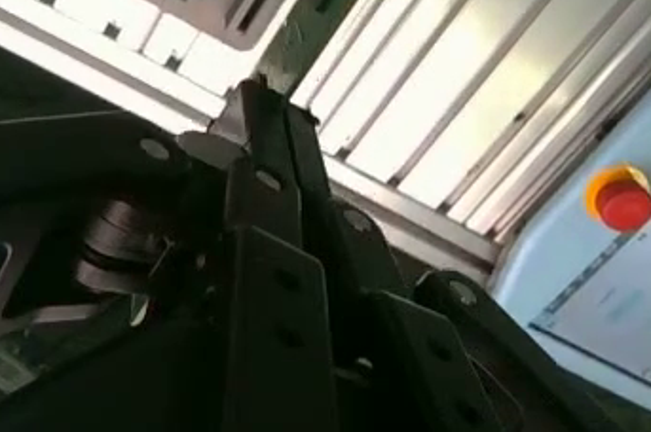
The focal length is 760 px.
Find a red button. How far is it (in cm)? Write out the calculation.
Location: (625, 207)
Endpoints: (604, 186), (643, 225)
Size in pixels = sqrt((643 - 604)^2 + (225 - 186)^2) = 55 px
True size: about 3.1 cm
Distance from the camera = focal length * true size / size in pixels = 760 * 3.1 / 55 = 42.8 cm
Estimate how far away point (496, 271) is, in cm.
48.7
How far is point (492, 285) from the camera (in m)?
0.488
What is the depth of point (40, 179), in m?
0.098
